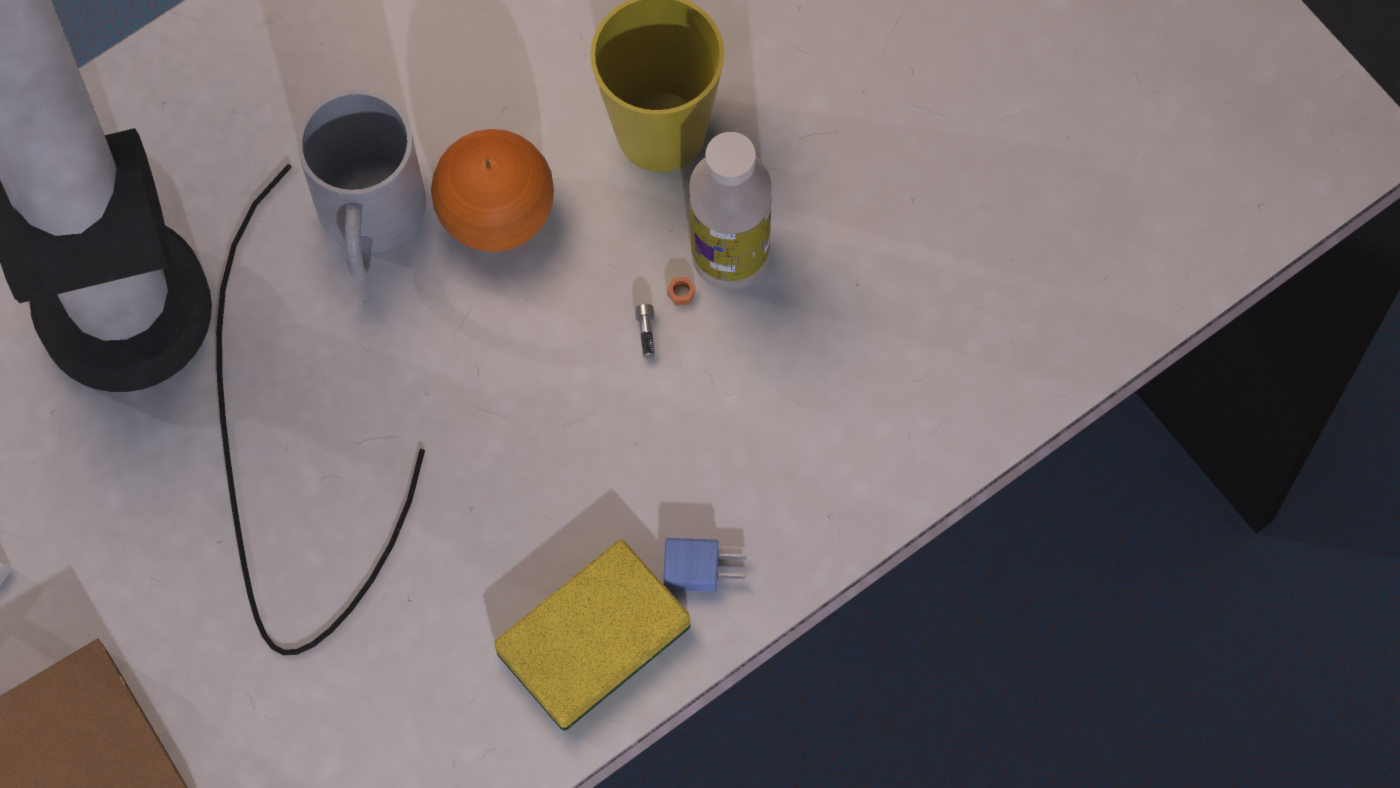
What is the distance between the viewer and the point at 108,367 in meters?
1.905

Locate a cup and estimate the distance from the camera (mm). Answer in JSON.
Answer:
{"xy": [658, 75], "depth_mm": 1983}

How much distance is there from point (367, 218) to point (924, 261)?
0.360 metres

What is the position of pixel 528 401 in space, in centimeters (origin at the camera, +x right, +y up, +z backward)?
(-10.9, -0.5, -193.2)

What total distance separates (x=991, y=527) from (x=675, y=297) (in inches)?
33.58

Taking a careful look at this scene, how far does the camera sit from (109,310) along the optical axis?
1.866 meters

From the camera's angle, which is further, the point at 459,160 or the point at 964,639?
the point at 964,639

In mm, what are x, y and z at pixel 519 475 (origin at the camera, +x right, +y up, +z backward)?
(-114, -51, -1915)

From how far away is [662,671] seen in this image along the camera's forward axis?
1.870m

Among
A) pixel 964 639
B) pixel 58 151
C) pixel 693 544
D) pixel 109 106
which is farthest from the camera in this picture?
pixel 964 639

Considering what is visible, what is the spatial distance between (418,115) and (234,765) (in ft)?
1.472

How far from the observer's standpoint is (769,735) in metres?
2.668

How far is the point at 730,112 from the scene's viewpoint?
6.566 feet

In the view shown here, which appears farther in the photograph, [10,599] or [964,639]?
[964,639]

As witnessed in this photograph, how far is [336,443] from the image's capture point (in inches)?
75.73

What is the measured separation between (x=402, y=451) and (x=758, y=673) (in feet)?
2.723

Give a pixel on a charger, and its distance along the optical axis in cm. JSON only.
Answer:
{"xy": [695, 564], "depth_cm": 187.5}

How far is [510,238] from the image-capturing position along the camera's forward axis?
6.314ft

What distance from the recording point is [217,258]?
196.8cm
